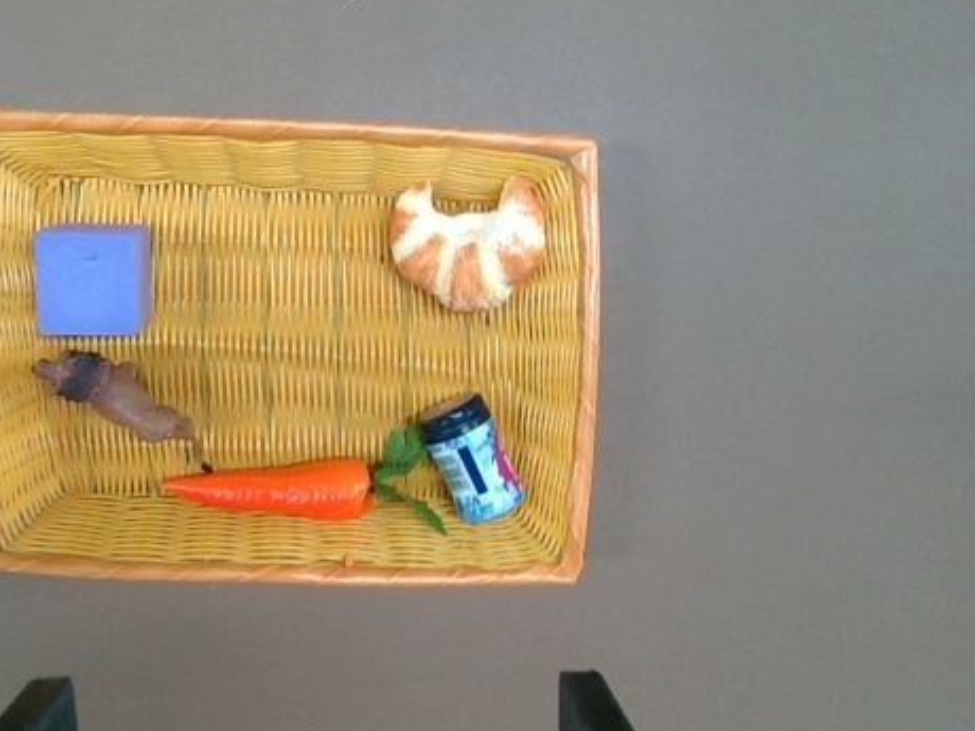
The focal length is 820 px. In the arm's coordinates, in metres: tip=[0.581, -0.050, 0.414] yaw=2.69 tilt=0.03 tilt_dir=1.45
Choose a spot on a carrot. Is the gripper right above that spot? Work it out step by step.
Carrot: at (335, 488)
Spot straight below the gripper: (347, 384)
Error right in the picture ≈ -0.007 m
Error up in the picture ≈ -0.065 m
Picture right, in the arm's axes = (cos(yaw), sin(yaw)) = (cos(2.69), sin(2.69)) = (-0.900, 0.436)
Picture up, in the arm's axes = (-sin(yaw), cos(yaw)) = (-0.436, -0.900)
Move = error right × picture right + error up × picture up = -0.007 × (-0.900, 0.436) + (-0.065) × (-0.436, -0.900) = (0.035, 0.055) m
Goal = tip + move = (0.581, -0.050) + (0.035, 0.055) = (0.616, 0.005) m
Distance to move = √(0.035² + 0.055²) = 0.065 m
Lined up (within 0.02 m)? 0.065 ≥ 0.02, so no
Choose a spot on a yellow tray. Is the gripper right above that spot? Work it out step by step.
Yellow tray: at (289, 340)
Spot straight below the gripper: (347, 384)
Error right in the picture ≈ -0.039 m
Error up in the picture ≈ 0.032 m
Picture right, in the arm's axes = (cos(yaw), sin(yaw)) = (cos(2.69), sin(2.69)) = (-0.900, 0.436)
Picture up, in the arm's axes = (-sin(yaw), cos(yaw)) = (-0.436, -0.900)
Move = error right × picture right + error up × picture up = -0.039 × (-0.900, 0.436) + 0.032 × (-0.436, -0.900) = (0.021, -0.046) m
Goal = tip + move = (0.581, -0.050) + (0.021, -0.046) = (0.602, -0.096) m
Distance to move = √(0.021² + (-0.046)²) = 0.051 m
Lined up (within 0.02 m)? 0.051 ≥ 0.02, so no
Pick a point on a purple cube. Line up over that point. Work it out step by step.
Purple cube: at (96, 278)
Spot straight below the gripper: (347, 384)
Error right in the picture ≈ -0.148 m
Error up in the picture ≈ 0.076 m
Picture right, in the arm's axes = (cos(yaw), sin(yaw)) = (cos(2.69), sin(2.69)) = (-0.900, 0.436)
Picture up, in the arm's axes = (-sin(yaw), cos(yaw)) = (-0.436, -0.900)
Move = error right × picture right + error up × picture up = -0.148 × (-0.900, 0.436) + 0.076 × (-0.436, -0.900) = (0.100, -0.133) m
Goal = tip + move = (0.581, -0.050) + (0.100, -0.133) = (0.681, -0.183) m
Distance to move = √(0.100² + (-0.133)²) = 0.166 m
Lined up before moving (within 0.02 m)? 0.166 ≥ 0.02, so no
